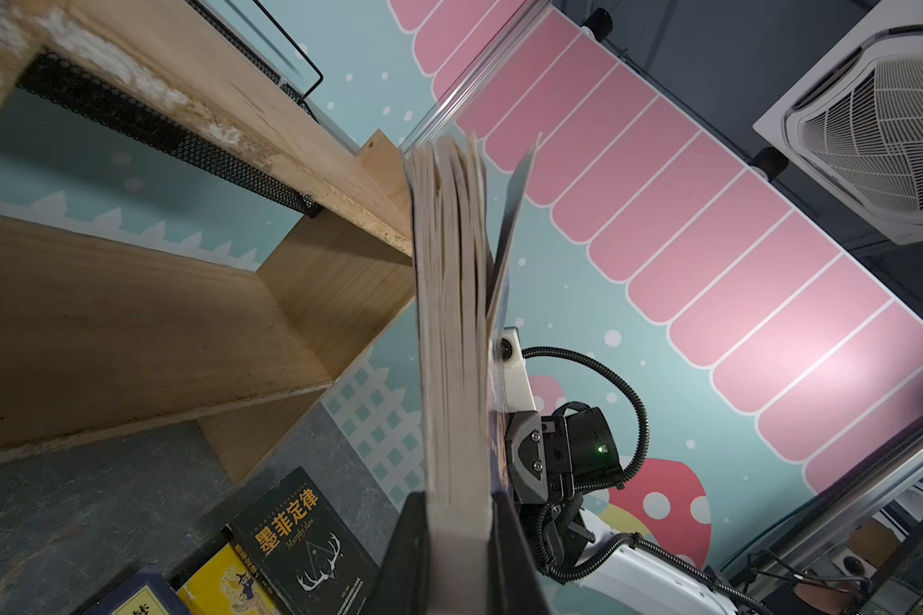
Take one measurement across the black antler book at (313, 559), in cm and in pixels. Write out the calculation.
Actual size ≈ 13.6 cm
Edge pixels: (271, 592), (350, 532)
Apparent size = sqrt((350 - 271)^2 + (592 - 532)^2) = 99 px
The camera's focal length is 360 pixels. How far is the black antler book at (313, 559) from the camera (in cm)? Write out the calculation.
Distance = focal length * actual size / apparent size = 360 * 13.6 / 99 = 49.5 cm
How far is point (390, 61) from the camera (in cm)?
63.9
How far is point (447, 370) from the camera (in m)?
0.078
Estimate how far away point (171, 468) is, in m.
0.469
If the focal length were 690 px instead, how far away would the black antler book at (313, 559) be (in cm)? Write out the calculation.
Distance = focal length * actual size / apparent size = 690 * 13.6 / 99 = 94.8 cm
